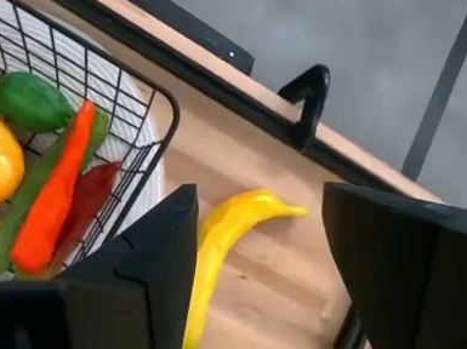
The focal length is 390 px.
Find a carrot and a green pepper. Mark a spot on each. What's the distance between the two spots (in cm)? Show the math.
Carrot: pixel (55, 198), depth ≈ 33.0 cm
Green pepper: pixel (32, 192), depth ≈ 33.8 cm
Offset across the image ≈ 2.4 cm
Depth offset = 33.8 − 33.0 = 0.8 cm
Straight-line distance = √(offset across the image² + depth offset²) = √(2.4² + 0.8²) = 2.5 cm
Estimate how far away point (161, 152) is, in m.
0.283
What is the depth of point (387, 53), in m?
1.539
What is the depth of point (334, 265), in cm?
43.5
